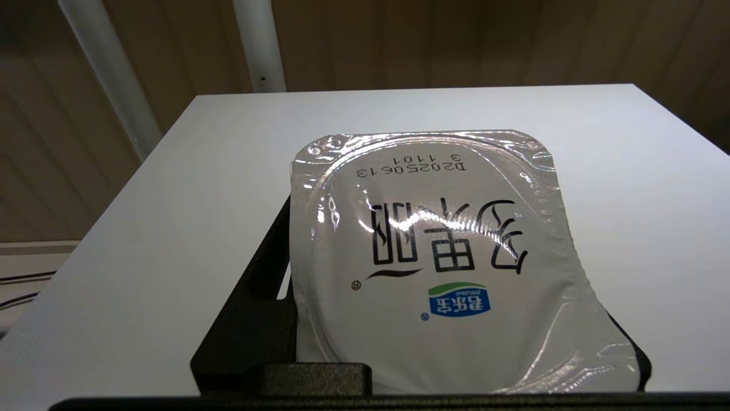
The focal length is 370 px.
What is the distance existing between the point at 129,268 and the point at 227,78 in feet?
1.592

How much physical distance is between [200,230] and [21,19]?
58.9 cm

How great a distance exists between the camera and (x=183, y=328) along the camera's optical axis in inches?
5.63

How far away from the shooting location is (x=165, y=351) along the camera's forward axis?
13.6 centimetres

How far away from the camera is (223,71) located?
0.575 metres

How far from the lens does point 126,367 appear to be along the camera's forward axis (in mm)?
132

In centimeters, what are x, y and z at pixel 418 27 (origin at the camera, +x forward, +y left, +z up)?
(53.2, -7.6, 25.9)

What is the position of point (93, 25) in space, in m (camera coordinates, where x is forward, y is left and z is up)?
(0.337, 0.250, 0.166)

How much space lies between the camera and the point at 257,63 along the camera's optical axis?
0.351 meters

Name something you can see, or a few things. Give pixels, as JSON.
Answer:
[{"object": "cup", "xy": [451, 257]}]

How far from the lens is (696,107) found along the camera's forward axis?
618 millimetres

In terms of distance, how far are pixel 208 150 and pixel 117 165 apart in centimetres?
57.4

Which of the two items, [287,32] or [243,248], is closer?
[243,248]

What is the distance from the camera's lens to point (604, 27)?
1.750ft

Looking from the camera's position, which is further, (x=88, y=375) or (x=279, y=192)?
(x=279, y=192)

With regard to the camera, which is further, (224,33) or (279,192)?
(224,33)

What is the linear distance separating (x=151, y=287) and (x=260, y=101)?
18.6 centimetres

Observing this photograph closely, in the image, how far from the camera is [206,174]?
222mm
